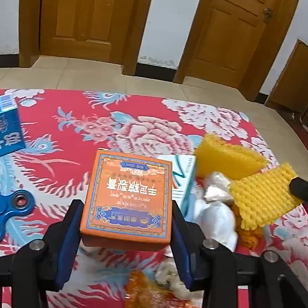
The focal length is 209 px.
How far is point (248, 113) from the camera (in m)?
1.679
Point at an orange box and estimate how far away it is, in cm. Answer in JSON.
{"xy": [129, 198], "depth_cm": 10.1}
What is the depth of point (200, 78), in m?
1.944
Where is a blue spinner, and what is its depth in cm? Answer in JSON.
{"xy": [2, 208], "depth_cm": 17.6}
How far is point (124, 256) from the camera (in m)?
0.180
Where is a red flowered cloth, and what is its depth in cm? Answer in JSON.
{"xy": [75, 116], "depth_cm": 31.0}
